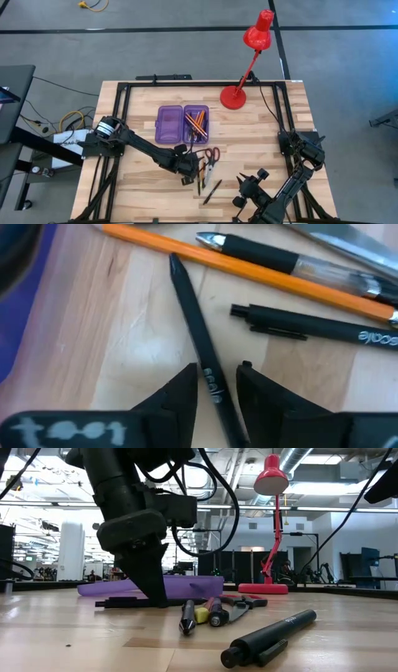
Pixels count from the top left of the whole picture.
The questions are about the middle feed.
In the actual world, pixel (149, 250) is how far from the orange pencil at (261, 279)?
Straight line: 2.4 inches.
How far does the slim black pen at (199, 345) lie from the point of view of this shot?
That's 3.9 inches.
How far off is the orange pencil at (261, 279) from whoever took this picture?
About 4.0 inches.
How far into the scene is pixel (26, 240), counting from the camera?
Roughly 4.2 inches from the viewpoint.
How far back from the lens is pixel (185, 282)?
Somewhere near 4.0 inches.
Is pixel (290, 319) at less than 9 inches from the camera? Reply YES or NO.
YES
Could you estimate how far pixel (123, 356) is from the camera?
That's 4.2 inches.
